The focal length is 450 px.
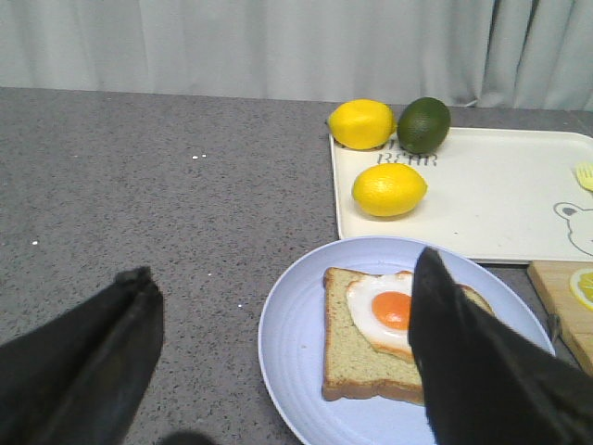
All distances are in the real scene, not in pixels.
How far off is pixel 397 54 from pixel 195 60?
1.015 ft

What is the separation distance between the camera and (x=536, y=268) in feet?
1.433

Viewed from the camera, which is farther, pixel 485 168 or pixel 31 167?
pixel 485 168

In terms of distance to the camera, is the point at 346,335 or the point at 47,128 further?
the point at 47,128

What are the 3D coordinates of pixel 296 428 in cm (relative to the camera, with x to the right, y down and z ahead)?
(-0.1, 14.5, 29.3)

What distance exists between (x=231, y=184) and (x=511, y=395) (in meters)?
0.495

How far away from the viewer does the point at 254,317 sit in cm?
39.6

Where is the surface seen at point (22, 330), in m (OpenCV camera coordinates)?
(-0.225, 0.105, 0.375)

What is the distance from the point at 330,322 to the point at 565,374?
0.304 metres

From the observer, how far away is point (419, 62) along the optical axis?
2.329ft

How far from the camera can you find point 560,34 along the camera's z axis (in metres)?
0.682

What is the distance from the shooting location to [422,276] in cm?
10.7

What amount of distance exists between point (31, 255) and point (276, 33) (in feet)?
1.450

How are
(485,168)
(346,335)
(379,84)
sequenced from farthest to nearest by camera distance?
(379,84) > (485,168) > (346,335)

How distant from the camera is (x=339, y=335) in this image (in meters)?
0.356

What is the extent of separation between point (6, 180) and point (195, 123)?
0.816 feet

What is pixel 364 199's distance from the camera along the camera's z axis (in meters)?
0.484

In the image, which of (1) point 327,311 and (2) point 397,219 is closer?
(1) point 327,311

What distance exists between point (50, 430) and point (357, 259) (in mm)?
378

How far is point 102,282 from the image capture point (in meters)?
0.420

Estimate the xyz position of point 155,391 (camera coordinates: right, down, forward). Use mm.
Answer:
(-105, 140, 338)

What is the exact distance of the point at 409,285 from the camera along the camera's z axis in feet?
1.285

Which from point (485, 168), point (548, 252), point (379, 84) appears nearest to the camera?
point (548, 252)
